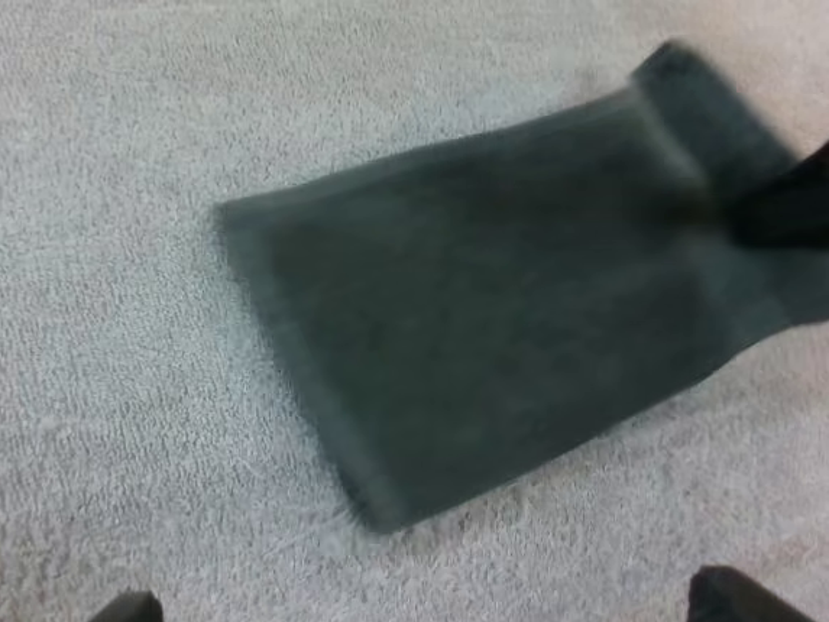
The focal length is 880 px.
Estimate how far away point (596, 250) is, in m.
0.383
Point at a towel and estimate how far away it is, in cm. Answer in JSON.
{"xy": [482, 320], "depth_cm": 34.6}
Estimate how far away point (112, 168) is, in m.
0.331
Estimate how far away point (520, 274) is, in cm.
35.4
